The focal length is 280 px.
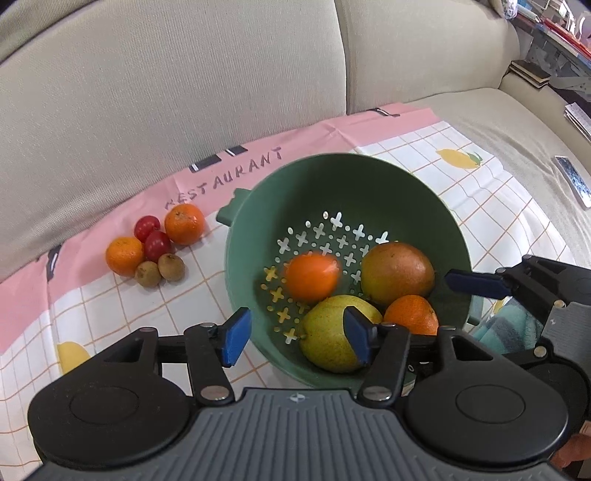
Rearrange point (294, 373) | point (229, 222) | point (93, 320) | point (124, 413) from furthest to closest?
point (93, 320) > point (229, 222) > point (294, 373) > point (124, 413)

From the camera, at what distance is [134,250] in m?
0.247

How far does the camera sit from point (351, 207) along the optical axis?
282 mm

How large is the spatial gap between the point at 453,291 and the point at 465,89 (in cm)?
69.3

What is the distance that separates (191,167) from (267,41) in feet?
0.701

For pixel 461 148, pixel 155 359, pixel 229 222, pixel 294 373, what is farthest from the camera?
pixel 461 148

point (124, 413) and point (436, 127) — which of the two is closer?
point (124, 413)

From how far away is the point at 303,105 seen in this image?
40.4 cm

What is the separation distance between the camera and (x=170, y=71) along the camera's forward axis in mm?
275

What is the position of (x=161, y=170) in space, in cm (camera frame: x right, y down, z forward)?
(-19.2, -10.6, 34.6)

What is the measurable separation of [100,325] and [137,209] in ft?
0.516

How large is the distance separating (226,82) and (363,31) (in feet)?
0.868

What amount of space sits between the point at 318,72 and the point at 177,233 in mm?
329

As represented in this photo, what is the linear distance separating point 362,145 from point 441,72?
1.310ft

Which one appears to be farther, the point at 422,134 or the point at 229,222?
the point at 422,134

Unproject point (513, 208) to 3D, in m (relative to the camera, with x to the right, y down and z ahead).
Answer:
(0.309, -0.054, 0.305)

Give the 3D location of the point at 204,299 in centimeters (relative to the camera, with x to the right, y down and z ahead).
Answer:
(-8.9, 5.1, 25.2)

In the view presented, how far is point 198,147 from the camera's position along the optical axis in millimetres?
359

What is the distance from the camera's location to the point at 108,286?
253 mm

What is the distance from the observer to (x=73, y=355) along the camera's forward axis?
0.205 m

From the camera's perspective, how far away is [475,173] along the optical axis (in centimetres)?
34.4

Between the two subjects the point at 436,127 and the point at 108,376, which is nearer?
the point at 108,376

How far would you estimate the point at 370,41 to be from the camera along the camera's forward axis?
38.4 cm
